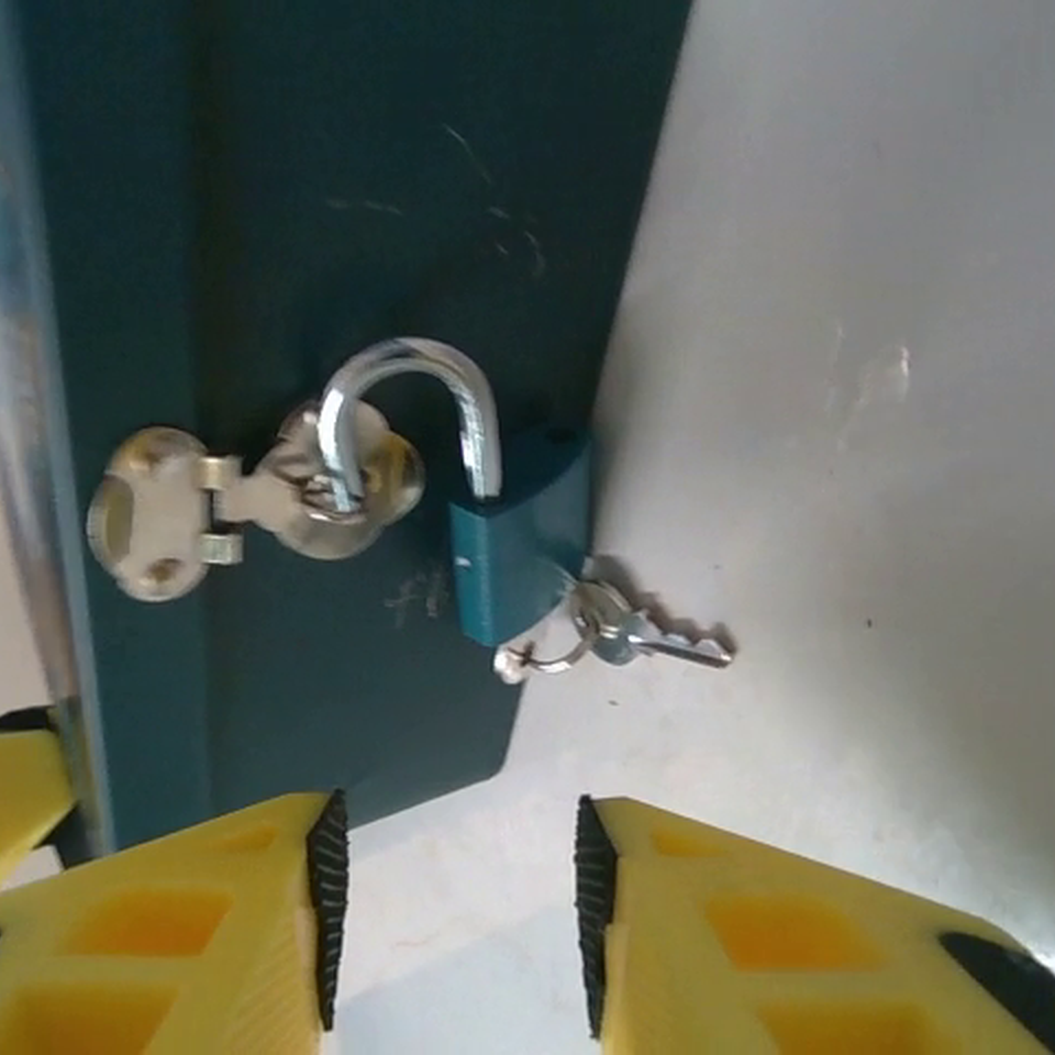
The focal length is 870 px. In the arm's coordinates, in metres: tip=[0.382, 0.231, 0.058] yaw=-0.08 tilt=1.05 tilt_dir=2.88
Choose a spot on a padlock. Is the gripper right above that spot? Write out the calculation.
Padlock: pixel (522, 565)
Where the gripper would land: (740, 734)
Offset right in the picture ≈ -0.027 m
Offset up in the picture ≈ 0.019 m
Picture right, in the arm's axes = (cos(yaw), sin(yaw)) = (cos(-0.08), sin(-0.08)) = (0.997, -0.080)
Picture up, in the arm's axes = (-sin(yaw), cos(yaw)) = (0.080, 0.997)
Move = offset right × picture right + offset up × picture up = -0.027 × (0.997, -0.080) + 0.019 × (0.080, 0.997) = (-0.025, 0.021) m
New position = tip + move = (0.382, 0.231) + (-0.025, 0.021) = (0.357, 0.252) m
Length of the move = √((-0.025)² + 0.021²) = 0.033 m
Lined up (within 0.02 m)? 0.033 ≥ 0.02, so no
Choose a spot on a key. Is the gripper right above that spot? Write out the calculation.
Key: pixel (673, 645)
Where the gripper would land: (740, 734)
Offset right in the picture ≈ -0.013 m
Offset up in the picture ≈ 0.008 m
Picture right, in the arm's axes = (cos(yaw), sin(yaw)) = (cos(-0.08), sin(-0.08)) = (0.997, -0.080)
Picture up, in the arm's axes = (-sin(yaw), cos(yaw)) = (0.080, 0.997)
Move = offset right × picture right + offset up × picture up = -0.013 × (0.997, -0.080) + 0.008 × (0.080, 0.997) = (-0.012, 0.009) m
New position = tip + move = (0.382, 0.231) + (-0.012, 0.009) = (0.370, 0.240) m
Length of the move = √((-0.012)² + 0.009²) = 0.015 m
Lined up (within 0.02 m)? 0.015 < 0.02, so yes
